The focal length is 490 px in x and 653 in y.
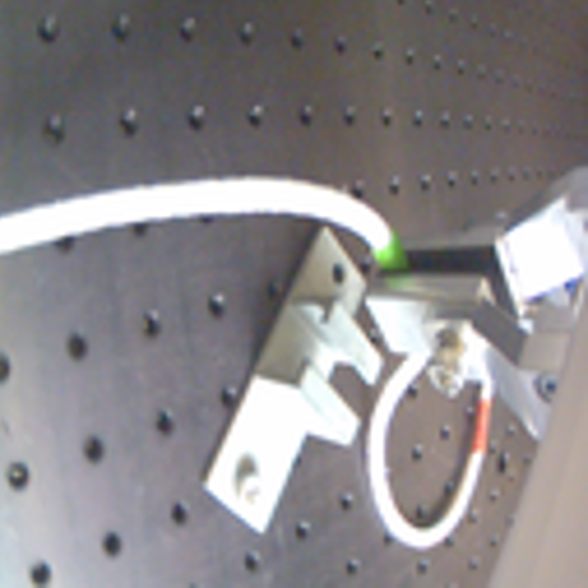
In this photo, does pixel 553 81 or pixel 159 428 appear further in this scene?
pixel 553 81

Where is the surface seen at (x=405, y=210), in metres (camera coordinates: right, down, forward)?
(0.052, -0.029, 0.226)

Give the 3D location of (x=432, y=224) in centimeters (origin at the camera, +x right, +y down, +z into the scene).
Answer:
(6.9, -2.6, 23.9)

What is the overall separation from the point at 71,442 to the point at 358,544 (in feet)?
0.425

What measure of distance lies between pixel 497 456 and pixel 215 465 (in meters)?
0.198

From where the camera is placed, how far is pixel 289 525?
0.183 metres

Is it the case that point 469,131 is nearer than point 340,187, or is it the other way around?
point 340,187

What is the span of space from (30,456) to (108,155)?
72 mm

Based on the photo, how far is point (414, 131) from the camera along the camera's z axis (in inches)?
9.13

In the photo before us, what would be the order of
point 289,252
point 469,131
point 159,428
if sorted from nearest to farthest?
point 159,428 < point 289,252 < point 469,131

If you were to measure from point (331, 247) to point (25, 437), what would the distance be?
0.399 feet

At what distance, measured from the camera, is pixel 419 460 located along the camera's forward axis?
23.2 cm

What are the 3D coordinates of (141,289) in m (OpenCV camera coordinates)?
(-0.048, -0.001, 0.149)

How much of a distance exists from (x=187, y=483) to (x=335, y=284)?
0.267 ft

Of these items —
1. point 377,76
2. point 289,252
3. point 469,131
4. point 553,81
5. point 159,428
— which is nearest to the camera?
point 159,428

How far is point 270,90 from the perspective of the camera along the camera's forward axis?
0.589ft

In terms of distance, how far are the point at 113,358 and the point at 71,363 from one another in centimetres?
1.3

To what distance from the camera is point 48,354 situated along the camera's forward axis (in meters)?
0.130

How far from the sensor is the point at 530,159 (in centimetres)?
31.5

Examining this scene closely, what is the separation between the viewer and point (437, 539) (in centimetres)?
23.4

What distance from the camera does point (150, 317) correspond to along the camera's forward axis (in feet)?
0.502

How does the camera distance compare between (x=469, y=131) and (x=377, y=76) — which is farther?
(x=469, y=131)

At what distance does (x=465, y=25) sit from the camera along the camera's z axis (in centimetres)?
26.7
